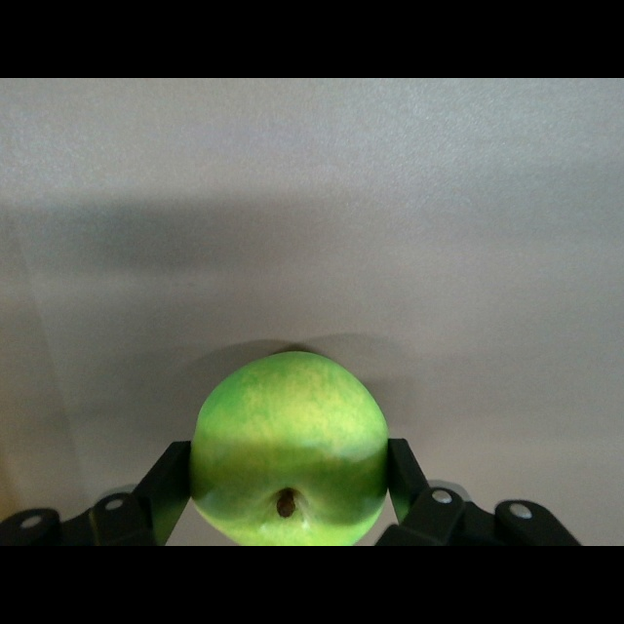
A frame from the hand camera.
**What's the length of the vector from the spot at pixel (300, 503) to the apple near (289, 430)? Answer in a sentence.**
Measured in 3D, the distance from the spot at pixel (300, 503) to the apple near (289, 430) is 3.0 cm.

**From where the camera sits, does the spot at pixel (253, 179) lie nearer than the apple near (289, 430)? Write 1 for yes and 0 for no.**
0

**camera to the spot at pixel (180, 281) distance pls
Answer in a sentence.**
The spot at pixel (180, 281) lies at roughly 17.2 cm from the camera.

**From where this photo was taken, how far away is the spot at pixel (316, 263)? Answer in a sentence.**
From where the picture was taken, the spot at pixel (316, 263) is about 17.1 cm away.

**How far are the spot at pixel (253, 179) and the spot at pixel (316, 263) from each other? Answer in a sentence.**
The actual distance between the spot at pixel (253, 179) and the spot at pixel (316, 263) is close to 4.5 cm.

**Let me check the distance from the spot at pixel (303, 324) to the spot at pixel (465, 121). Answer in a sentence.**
A string stretched from the spot at pixel (303, 324) to the spot at pixel (465, 121) would measure 11.0 cm.

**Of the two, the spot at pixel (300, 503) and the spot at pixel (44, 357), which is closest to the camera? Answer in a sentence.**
In the depth comparison of the spot at pixel (300, 503) and the spot at pixel (44, 357), the closer one is the spot at pixel (300, 503).

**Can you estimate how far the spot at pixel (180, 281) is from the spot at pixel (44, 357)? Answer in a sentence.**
Measured in 3D, the distance from the spot at pixel (44, 357) to the spot at pixel (180, 281) is 8.1 cm.

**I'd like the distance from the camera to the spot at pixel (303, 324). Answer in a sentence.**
Looking through the camera, the spot at pixel (303, 324) is about 18.0 cm away.

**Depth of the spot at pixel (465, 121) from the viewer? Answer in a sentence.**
The z-distance from the camera to the spot at pixel (465, 121) is 15.3 cm.

